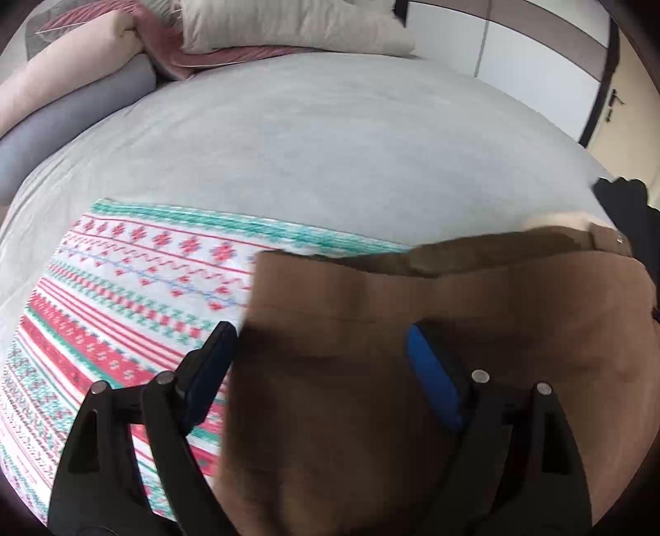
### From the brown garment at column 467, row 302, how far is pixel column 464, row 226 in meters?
roughly 0.099 metres

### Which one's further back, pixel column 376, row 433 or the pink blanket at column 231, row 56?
the pink blanket at column 231, row 56

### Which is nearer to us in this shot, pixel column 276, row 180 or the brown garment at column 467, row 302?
the brown garment at column 467, row 302

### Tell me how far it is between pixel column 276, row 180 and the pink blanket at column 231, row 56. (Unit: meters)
roughly 0.676 metres

